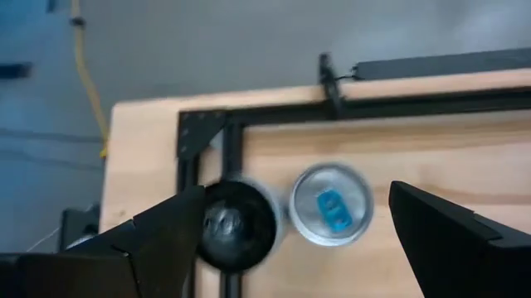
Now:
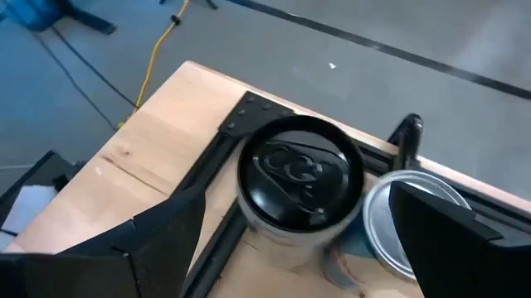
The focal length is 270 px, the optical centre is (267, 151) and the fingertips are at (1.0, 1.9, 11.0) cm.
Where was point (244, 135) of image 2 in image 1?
[199, 151]
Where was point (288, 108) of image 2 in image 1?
[219, 108]
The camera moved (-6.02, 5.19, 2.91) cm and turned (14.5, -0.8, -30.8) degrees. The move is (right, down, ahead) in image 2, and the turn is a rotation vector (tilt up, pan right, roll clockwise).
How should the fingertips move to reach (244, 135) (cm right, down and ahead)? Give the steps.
Match in image 1: (199, 151)
Lens distortion: small
Corrected for the turn = (199, 151) rotated by (-14.5, 0.8, 30.8) degrees = (193, 182)
Disparity in x = 193 − 244 = -51 px
Pixels from centre = 193 − 267 = -74 px
Depth = (focal length × move right − pixels from centre × move ahead) / disparity = (270 × (-6.02) − (-74) × 2.91) / (-51) = (-1625.4 − (-215.34)) / (-51) = -1410.06 / (-51) = 27.6 cm
Right of the camera = (x − centre x) × depth / focal length = (244 − 267) × 27.6 / 270 = -2.4 cm
Down from the camera = (y − centre y) × depth / focal length = (135 − 151) × 27.6 / 270 = -1.6 cm
Offset = (right, down, depth) − fingertips = (-2.4, -1.6, 27.6) − (1.0, 1.9, 11.0) = (-3.4, -3.5, 16.6) cm
Would closing now pinch that exact spot? no
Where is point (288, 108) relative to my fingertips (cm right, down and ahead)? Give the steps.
Match in image 1: (219, 108)
Lens distortion: small
Corrected for the turn = (219, 108) rotated by (-14.5, 0.8, 30.8) degrees = (234, 156)
Disparity in x = 234 − 288 = -54 px
Pixels from centre = 234 − 267 = -33 px
Depth = (focal length × move right − pixels from centre × move ahead) / disparity = (270 × (-6.02) − (-33) × 2.91) / (-54) = (-1625.4 − (-96.03)) / (-54) = -1529.37 / (-54) = 28.3 cm
Right of the camera = (x − centre x) × depth / focal length = (288 − 267) × 28.3 / 270 = 2.2 cm
Down from the camera = (y − centre y) × depth / focal length = (108 − 151) × 28.3 / 270 = -4.5 cm
Offset = (right, down, depth) − fingertips = (2.2, -4.5, 28.3) − (1.0, 1.9, 11.0) = (1.2, -6.4, 17.3) cm
Would closing now pinch that exact spot? no
